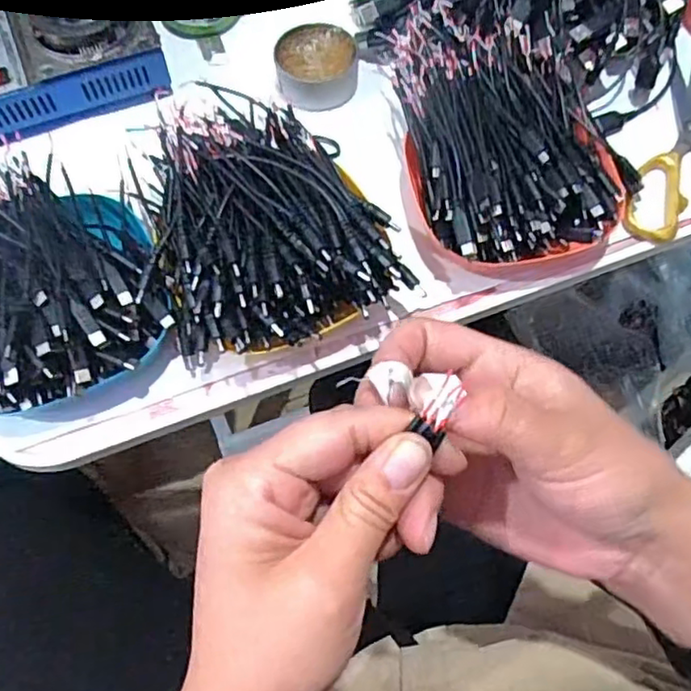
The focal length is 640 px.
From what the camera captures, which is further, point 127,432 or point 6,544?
point 6,544

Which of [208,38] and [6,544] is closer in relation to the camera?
[6,544]

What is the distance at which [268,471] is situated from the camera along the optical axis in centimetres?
20.4

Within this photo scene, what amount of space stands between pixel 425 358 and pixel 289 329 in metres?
0.143

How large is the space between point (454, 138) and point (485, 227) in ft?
0.206

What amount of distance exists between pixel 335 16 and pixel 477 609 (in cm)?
46.0

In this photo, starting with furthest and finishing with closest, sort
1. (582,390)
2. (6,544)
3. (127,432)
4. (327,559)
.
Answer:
(6,544), (127,432), (582,390), (327,559)

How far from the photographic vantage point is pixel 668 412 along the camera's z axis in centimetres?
77.2

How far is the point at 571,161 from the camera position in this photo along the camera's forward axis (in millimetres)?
415

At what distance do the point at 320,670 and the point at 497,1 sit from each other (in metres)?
0.448

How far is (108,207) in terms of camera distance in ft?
1.379

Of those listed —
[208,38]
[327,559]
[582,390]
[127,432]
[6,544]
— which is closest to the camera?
[327,559]

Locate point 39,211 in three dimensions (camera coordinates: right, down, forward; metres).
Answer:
(-0.184, -0.081, 0.389)

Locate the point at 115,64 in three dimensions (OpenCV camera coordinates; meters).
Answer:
(-0.166, -0.203, 0.467)

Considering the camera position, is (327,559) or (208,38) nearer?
(327,559)

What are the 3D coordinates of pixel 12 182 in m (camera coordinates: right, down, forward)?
(-0.205, -0.100, 0.396)

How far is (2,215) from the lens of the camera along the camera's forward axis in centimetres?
37.8

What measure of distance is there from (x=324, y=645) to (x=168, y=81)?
1.412 feet

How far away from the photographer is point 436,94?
420 millimetres

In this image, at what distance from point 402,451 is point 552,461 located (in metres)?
0.052

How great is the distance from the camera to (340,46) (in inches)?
19.29

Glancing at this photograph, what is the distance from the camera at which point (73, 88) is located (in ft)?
1.516

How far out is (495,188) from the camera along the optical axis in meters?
0.383
